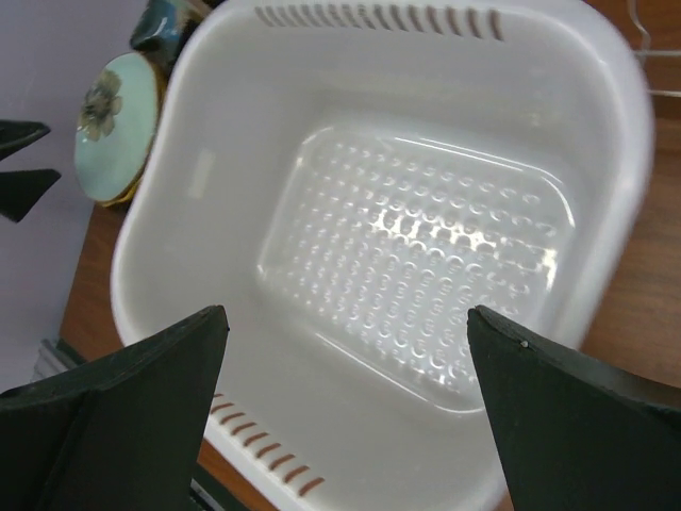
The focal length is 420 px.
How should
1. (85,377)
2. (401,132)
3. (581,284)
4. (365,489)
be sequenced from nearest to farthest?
1. (85,377)
2. (581,284)
3. (365,489)
4. (401,132)

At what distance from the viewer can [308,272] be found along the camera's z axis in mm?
422

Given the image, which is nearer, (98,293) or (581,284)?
(581,284)

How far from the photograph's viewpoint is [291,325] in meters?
0.418

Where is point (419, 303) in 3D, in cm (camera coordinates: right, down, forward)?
(5.9, 3.5, 35.2)

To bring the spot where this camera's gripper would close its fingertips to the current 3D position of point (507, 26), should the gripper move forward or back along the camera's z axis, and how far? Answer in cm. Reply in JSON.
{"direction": "forward", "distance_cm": 4.7}

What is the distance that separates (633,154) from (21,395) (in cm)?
19.6

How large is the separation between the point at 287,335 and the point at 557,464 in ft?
1.111

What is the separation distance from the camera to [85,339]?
66.0cm

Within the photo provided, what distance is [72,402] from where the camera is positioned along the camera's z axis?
0.067m

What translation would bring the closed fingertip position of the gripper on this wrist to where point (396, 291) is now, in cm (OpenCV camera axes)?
(4.2, 0.7, 21.5)

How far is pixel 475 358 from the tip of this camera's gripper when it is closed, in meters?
0.047

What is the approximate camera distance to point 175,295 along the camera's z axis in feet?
1.241

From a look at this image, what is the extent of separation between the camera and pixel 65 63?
2.116 ft

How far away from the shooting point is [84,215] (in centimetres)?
72.4

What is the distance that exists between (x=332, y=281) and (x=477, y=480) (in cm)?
24.7

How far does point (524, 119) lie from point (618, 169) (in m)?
0.133

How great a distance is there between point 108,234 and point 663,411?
2.441ft

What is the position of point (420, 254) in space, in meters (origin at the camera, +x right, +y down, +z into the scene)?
(0.061, -0.006, 0.357)

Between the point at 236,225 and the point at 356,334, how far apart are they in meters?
0.164

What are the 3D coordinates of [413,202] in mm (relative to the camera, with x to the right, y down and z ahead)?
(56, -52, 367)

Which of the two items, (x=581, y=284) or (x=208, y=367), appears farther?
(x=581, y=284)

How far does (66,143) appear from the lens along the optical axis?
673 millimetres

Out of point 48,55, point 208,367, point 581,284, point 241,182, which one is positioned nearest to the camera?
point 208,367

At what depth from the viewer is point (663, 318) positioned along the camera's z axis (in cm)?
26.3

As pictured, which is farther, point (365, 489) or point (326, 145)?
point (326, 145)

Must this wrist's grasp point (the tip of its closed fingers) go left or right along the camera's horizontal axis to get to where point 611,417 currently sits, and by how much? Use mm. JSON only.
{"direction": "right", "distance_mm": 44}
